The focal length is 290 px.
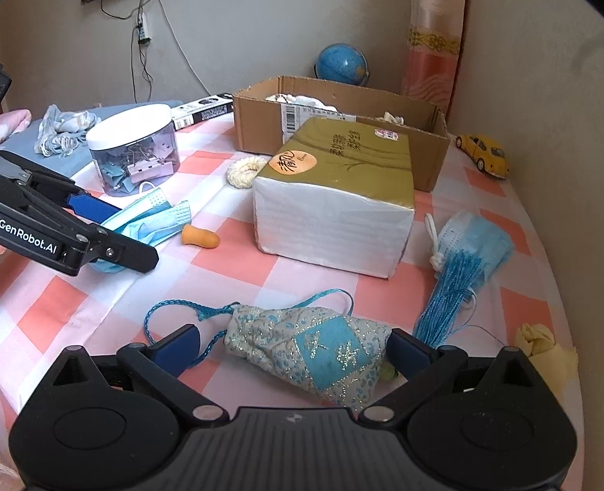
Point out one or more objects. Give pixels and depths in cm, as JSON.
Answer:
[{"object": "embroidered pouch", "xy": [312, 357], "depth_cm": 12.4}]

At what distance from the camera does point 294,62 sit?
112.5cm

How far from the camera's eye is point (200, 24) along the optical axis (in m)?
1.06

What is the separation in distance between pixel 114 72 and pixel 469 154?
1939 mm

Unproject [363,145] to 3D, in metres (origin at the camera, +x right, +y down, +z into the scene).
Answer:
(0.046, -0.074, 0.204)

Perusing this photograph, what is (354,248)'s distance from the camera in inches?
6.98

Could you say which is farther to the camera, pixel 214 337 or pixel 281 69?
pixel 281 69

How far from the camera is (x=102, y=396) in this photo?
50mm

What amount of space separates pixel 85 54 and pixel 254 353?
223.6 centimetres

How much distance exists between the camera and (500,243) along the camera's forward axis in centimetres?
18.2

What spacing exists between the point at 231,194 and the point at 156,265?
0.11 m

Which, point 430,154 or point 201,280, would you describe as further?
point 430,154

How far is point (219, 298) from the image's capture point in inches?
6.77

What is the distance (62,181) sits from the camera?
16.9 centimetres

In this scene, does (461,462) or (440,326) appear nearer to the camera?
(461,462)

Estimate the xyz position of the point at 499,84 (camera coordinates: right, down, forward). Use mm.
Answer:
(367, -305, 386)

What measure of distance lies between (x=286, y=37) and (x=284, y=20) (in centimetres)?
8.9

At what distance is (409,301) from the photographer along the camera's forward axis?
17.6 cm
